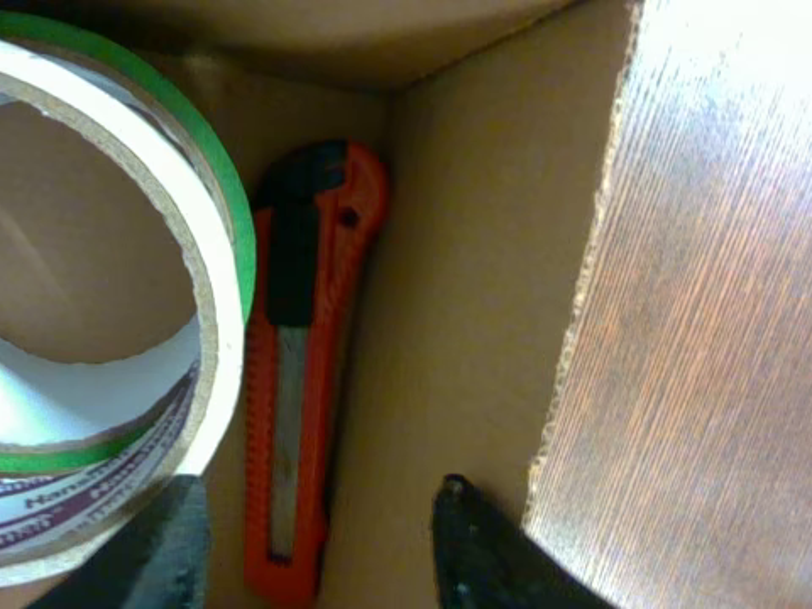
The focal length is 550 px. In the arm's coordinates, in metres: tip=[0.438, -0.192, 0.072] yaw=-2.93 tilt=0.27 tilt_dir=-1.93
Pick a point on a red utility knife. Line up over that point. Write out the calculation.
Red utility knife: pixel (322, 195)
Spot straight below the gripper: (288, 373)
Gap right in the image ≈ 0.009 m
Gap up in the image ≈ 0.050 m
Image right, in the arm's axes = (cos(yaw), sin(yaw)) = (cos(-2.93), sin(-2.93)) = (-0.978, -0.210)
Image up, in the arm's axes = (-sin(yaw), cos(yaw)) = (0.210, -0.978)
Move = gap right × image right + gap up × image up = 0.009 × (-0.978, -0.210) + 0.050 × (0.210, -0.978) = (0.002, -0.051) m
Target = tip + move = (0.438, -0.192) + (0.002, -0.051) = (0.440, -0.243) m
Length of the move = √(0.002² + (-0.051)²) = 0.051 m
Lined up before the move (within 0.02 m)? 0.051 ≥ 0.02, so no
